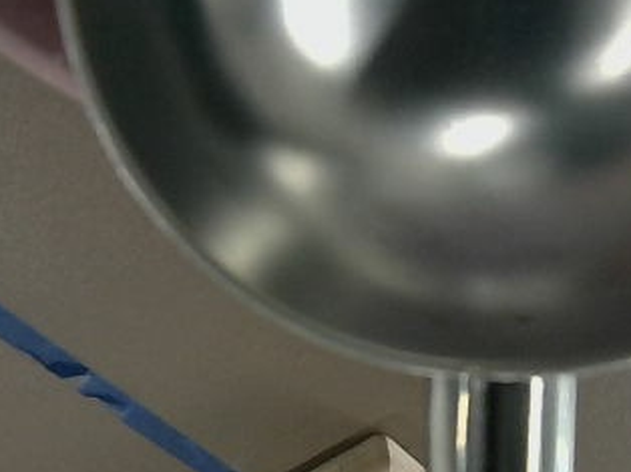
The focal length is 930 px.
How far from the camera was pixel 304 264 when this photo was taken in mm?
108

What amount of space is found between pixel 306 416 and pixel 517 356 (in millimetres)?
227

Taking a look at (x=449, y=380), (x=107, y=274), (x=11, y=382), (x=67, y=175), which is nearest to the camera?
(x=449, y=380)

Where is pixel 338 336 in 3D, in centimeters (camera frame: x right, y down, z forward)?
(0.3, 1.1, 10.4)

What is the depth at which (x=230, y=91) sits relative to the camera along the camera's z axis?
0.373 ft

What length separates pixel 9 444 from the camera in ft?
1.029

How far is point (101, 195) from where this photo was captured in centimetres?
25.6

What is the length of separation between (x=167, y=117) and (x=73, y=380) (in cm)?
20.5

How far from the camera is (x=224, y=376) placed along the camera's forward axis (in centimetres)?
30.3

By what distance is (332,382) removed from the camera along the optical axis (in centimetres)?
31.0

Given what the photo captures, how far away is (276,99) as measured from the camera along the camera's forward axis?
11.5cm

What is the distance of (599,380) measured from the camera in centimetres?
32.3

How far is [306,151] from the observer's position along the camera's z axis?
0.114 metres

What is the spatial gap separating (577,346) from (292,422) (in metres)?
0.229

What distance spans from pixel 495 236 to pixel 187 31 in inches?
1.71

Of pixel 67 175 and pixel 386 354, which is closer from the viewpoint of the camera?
pixel 386 354

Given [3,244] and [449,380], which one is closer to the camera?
[449,380]

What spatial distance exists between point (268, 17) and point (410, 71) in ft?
0.060

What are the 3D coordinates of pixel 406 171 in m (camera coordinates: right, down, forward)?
(0.011, -0.008, 0.113)

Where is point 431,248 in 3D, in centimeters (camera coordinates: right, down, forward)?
(1.4, 0.1, 11.0)

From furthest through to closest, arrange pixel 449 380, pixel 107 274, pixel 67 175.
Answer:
pixel 107 274, pixel 67 175, pixel 449 380

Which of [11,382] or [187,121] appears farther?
[11,382]

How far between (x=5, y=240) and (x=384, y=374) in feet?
0.411
